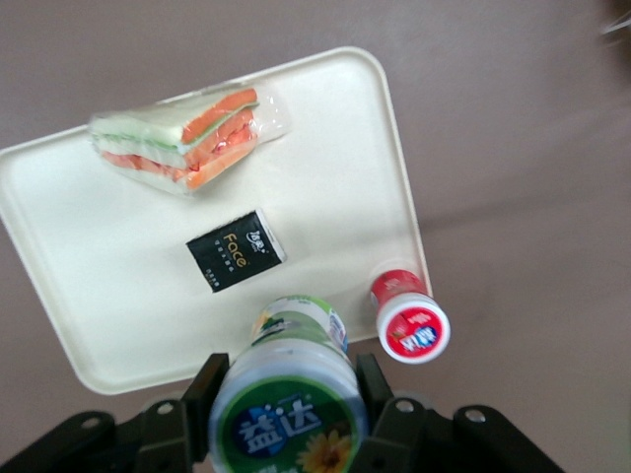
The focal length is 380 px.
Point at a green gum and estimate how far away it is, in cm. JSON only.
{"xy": [289, 388], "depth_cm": 11.9}
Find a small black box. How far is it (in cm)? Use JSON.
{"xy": [236, 249], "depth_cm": 34.2}
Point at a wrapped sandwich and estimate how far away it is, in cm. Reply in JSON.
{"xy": [187, 133], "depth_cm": 25.3}
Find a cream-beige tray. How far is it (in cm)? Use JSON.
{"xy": [89, 297], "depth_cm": 39.1}
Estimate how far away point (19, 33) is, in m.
0.334
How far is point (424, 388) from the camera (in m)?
0.406
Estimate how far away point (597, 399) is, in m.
0.401
